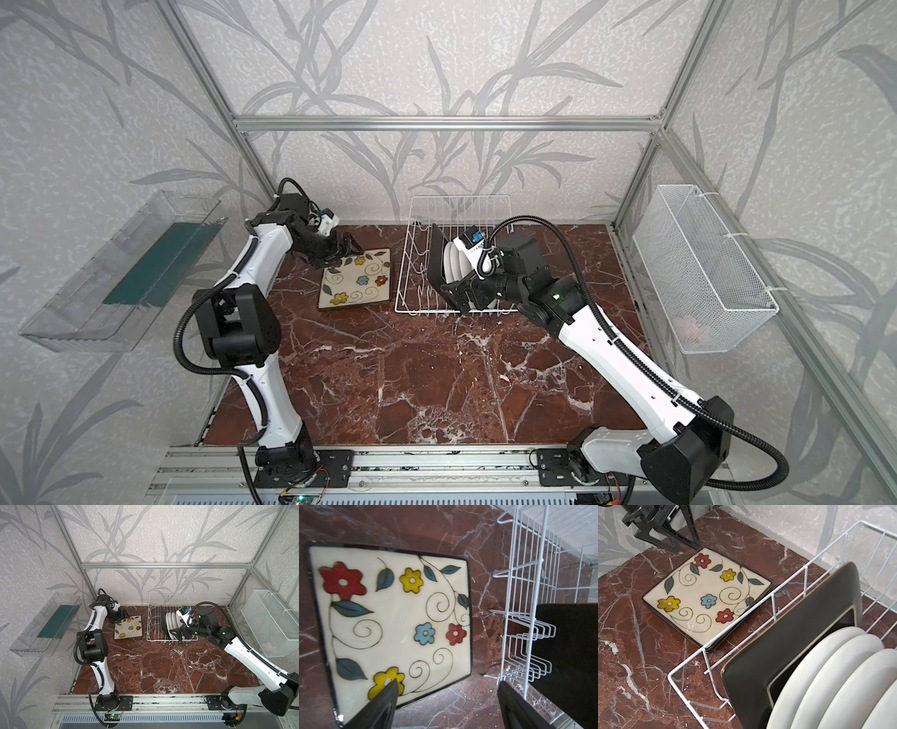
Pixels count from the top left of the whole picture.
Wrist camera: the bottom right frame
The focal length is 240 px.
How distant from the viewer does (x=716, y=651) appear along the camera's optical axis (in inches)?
18.56

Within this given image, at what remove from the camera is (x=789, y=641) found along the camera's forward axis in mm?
244

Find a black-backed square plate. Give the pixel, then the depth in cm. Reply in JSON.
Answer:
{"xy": [792, 631], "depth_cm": 24.6}

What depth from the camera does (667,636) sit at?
494 mm

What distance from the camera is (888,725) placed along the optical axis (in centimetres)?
22.5

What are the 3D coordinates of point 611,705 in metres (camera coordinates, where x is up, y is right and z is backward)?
(-0.150, -0.247, -0.403)

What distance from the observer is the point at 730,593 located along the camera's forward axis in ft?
1.762

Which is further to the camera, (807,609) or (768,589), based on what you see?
(768,589)

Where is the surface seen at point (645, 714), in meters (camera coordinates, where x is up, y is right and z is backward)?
(-0.160, -0.178, -0.394)

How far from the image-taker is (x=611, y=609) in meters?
0.541

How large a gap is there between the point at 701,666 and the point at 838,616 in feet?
0.889

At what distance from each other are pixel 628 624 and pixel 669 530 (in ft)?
0.837

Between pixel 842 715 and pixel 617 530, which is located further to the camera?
pixel 617 530

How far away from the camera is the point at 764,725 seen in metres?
0.249

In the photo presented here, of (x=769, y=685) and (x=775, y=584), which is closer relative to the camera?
(x=769, y=685)

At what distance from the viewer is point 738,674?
219 millimetres

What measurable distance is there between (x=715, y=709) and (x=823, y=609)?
0.803 ft

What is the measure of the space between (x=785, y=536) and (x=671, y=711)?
1.689 feet
